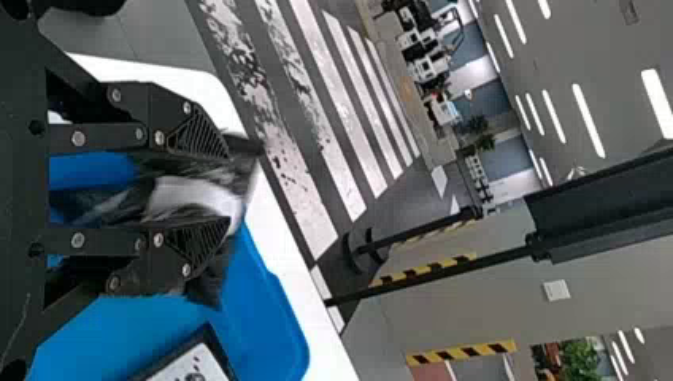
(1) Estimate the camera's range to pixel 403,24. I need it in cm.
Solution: The camera is 880.6 cm from pixel 403,24.
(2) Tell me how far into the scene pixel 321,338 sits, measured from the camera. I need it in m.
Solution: It's roughly 0.578 m from the lens.
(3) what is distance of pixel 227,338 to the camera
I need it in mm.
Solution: The camera is 413 mm from pixel 227,338.
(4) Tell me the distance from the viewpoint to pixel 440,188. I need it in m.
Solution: Approximately 7.004 m.
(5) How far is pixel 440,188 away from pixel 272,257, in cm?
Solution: About 683.1 cm.
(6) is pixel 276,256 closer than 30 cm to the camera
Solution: No
